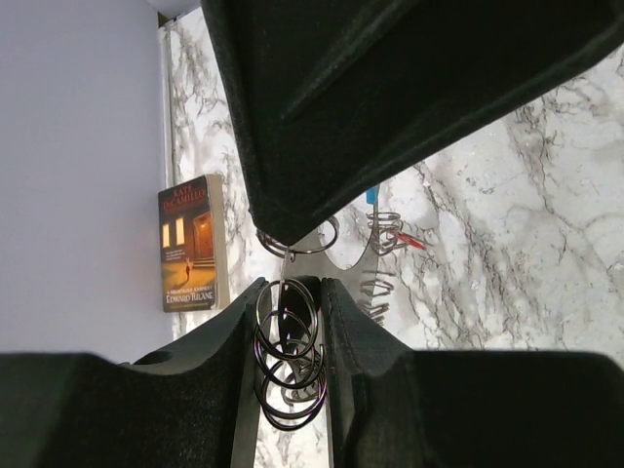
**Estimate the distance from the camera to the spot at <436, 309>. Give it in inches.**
Approximately 16.4 in

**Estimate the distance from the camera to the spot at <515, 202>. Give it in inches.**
Approximately 15.2 in

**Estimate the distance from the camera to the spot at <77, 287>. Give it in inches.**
Approximately 19.8 in

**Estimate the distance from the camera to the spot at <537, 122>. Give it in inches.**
Approximately 15.0 in

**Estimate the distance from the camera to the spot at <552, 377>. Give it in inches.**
Approximately 1.3 in

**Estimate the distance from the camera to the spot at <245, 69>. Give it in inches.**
Approximately 2.7 in

